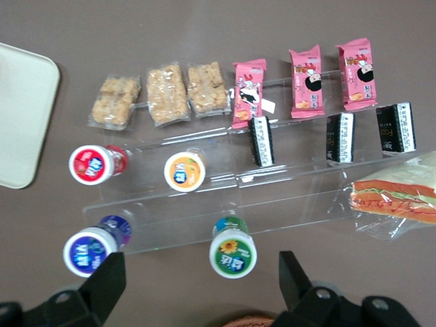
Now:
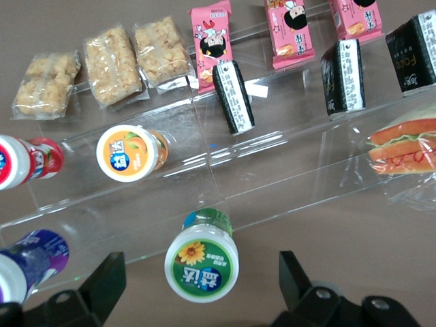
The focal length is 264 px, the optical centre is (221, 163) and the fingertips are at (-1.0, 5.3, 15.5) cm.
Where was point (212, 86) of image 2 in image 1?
[245, 124]
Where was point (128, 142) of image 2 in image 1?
[188, 165]
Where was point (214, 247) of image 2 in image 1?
[243, 244]
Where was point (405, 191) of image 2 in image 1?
[369, 225]
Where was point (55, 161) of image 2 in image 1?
[123, 165]
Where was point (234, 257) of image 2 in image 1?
[254, 252]
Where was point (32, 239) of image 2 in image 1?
[112, 221]
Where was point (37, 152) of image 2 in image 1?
[116, 159]
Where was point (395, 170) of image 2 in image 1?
[365, 209]
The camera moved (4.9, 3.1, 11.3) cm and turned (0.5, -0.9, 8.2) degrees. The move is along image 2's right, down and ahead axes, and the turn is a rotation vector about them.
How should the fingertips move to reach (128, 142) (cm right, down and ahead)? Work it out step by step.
Same point in image 1: (188, 165)
Lens distortion: small
With the camera's turn undone = (188, 165) rotated by (-0.5, 0.9, -8.2) degrees = (193, 172)
Shift in x = 193 - 128 = 65 px
Pixels from centre = 193 - 221 = -28 px
Depth = (focal length * move right - pixels from centre * move ahead) / shift = (264 * 4.9 - (-28) * 11.3) / 65 = (1293.6 - (-316.4)) / 65 = 1610 / 65 = 24.8 cm
Right of the camera = (x - centre x) * depth / focal length = (128 - 221) * 24.8 / 264 = -8.7 cm
Down from the camera = (y - centre y) * depth / focal length = (142 - 163) * 24.8 / 264 = -2.0 cm
From the fingertips = (right, down, depth) - fingertips = (-8.7, -2.0, 24.8) - (-1.0, 5.3, 15.5) = (-7.7, -7.3, 9.3) cm
Between the fingers? no
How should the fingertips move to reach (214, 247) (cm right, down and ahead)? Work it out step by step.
Same point in image 1: (243, 244)
Lens distortion: small
With the camera's turn undone = (243, 244) rotated by (-0.5, 0.9, -8.2) degrees = (259, 242)
Shift in x = 259 - 214 = 45 px
Pixels from centre = 259 - 221 = 38 px
Depth = (focal length * move right - pixels from centre * move ahead) / shift = (264 * 4.9 - 38 * 11.3) / 45 = (1293.6 - 429.4) / 45 = 864.2 / 45 = 19.2 cm
Right of the camera = (x - centre x) * depth / focal length = (214 - 221) * 19.2 / 264 = -0.5 cm
Down from the camera = (y - centre y) * depth / focal length = (247 - 163) * 19.2 / 264 = 6.1 cm
From the fingertips = (right, down, depth) - fingertips = (-0.5, 6.1, 19.2) - (-1.0, 5.3, 15.5) = (0.5, 0.8, 3.7) cm
Between the fingers? no
